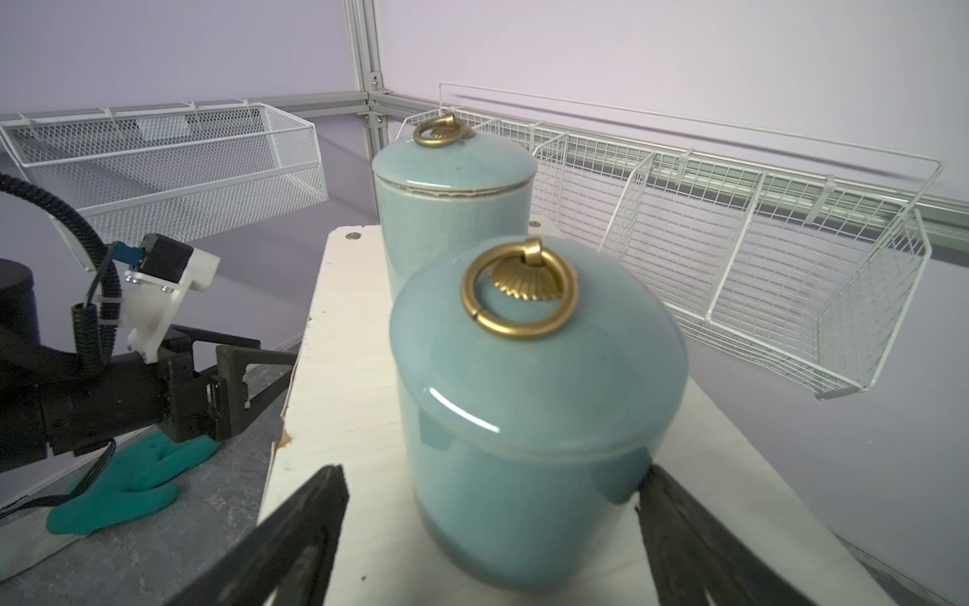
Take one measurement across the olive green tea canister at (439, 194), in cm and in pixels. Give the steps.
Real size: about 7.7 cm
Edge pixels: (381, 223), (527, 151)
Size in the image = sqrt((527 - 381)^2 + (223 - 151)^2) = 163 px
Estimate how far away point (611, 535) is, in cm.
11.7
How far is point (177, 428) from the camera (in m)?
0.269
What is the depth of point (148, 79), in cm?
43.2
